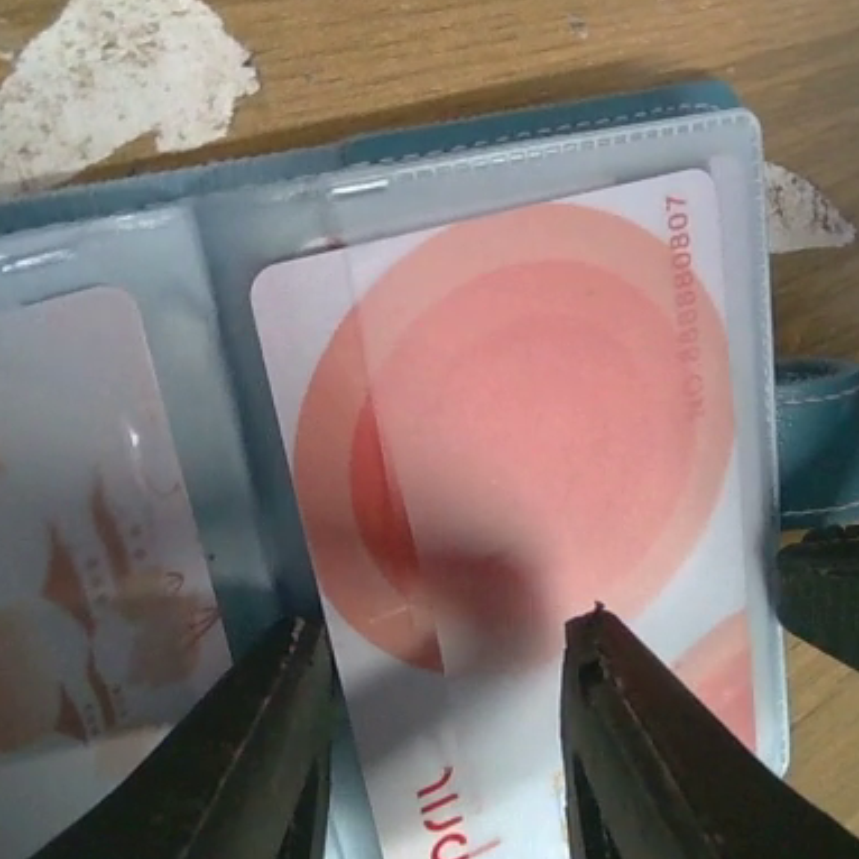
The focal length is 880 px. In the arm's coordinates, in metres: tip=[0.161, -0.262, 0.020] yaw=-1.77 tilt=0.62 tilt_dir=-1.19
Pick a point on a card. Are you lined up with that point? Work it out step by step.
Card: pixel (503, 400)
Going straight down, the gripper lands at: (445, 670)
Gap right in the image ≈ 0.006 m
Gap up in the image ≈ 0.029 m
Image right, in the arm's axes = (cos(yaw), sin(yaw)) = (cos(-1.77), sin(-1.77)) = (-0.198, -0.980)
Image up, in the arm's axes = (-sin(yaw), cos(yaw)) = (0.980, -0.198)
Move = gap right × image right + gap up × image up = 0.006 × (-0.198, -0.980) + 0.029 × (0.980, -0.198) = (0.027, -0.012) m
New position = tip + move = (0.161, -0.262) + (0.027, -0.012) = (0.188, -0.274) m
Length of the move = √(0.027² + (-0.012)²) = 0.030 m
Lined up (within 0.02 m)? 0.030 ≥ 0.02, so no
